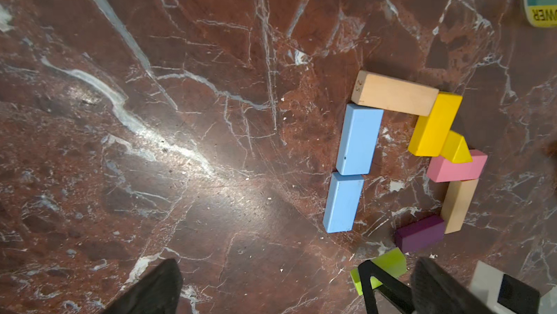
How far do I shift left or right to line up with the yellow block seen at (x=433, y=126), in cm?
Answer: 13.1 centimetres to the right.
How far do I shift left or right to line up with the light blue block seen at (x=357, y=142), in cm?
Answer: 5.4 centimetres to the right.
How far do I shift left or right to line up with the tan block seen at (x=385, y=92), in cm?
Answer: 7.3 centimetres to the right.
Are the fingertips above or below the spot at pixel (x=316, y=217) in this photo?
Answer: The fingertips appear below the spot at pixel (x=316, y=217) in the photo.
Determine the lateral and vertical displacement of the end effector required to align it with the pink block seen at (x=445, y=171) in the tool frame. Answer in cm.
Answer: Aligning the claw with the pink block seen at (x=445, y=171) in the gripper's frame takes 15.9 centimetres to the right and 5.5 centimetres down.
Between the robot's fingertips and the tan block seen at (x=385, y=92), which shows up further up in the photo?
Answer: In the photo, the tan block seen at (x=385, y=92) appears further up.
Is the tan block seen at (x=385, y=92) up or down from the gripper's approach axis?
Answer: To aim directly at the tan block seen at (x=385, y=92), the end effector must shift, in its own frame, up.
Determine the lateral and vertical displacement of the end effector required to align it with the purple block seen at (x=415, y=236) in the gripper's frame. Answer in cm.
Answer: You'd move 14.4 centimetres to the right and 14.1 centimetres down.
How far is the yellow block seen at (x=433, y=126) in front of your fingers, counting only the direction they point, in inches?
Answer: 5.6 inches in the pointing direction.
